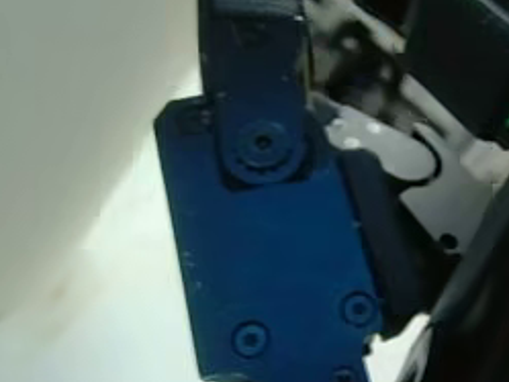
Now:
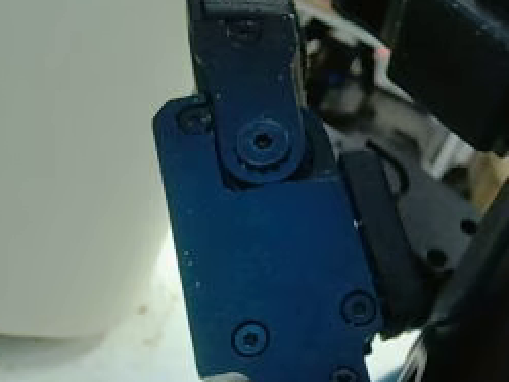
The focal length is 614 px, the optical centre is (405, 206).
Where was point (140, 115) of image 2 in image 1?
[81, 101]
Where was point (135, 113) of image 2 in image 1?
[77, 98]
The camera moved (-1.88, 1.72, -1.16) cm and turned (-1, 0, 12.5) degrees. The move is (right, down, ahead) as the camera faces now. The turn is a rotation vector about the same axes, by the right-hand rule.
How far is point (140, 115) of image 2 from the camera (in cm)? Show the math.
In image 1: (81, 101)
Lens distortion: small
With the camera's turn undone = (81, 101) rotated by (1, 0, -12.5) degrees = (64, 163)
Disparity in x = 64 - 140 = -76 px
Pixels from centre = 64 - 405 = -341 px
Depth = (focal length * move right - pixels from centre * move ahead) / disparity = (614 * (-1.88) - (-341) * (-1.16)) / (-76) = (-1154.32 - 395.56) / (-76) = -1549.88 / (-76) = 20.4 cm
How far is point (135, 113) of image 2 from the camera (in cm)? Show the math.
In image 1: (77, 98)
Lens distortion: small
With the camera's turn undone = (77, 98) rotated by (1, 0, -12.5) degrees = (59, 161)
Disparity in x = 59 - 135 = -76 px
Pixels from centre = 59 - 405 = -346 px
Depth = (focal length * move right - pixels from centre * move ahead) / disparity = (614 * (-1.88) - (-346) * (-1.16)) / (-76) = (-1154.32 - 401.36) / (-76) = -1555.68 / (-76) = 20.5 cm
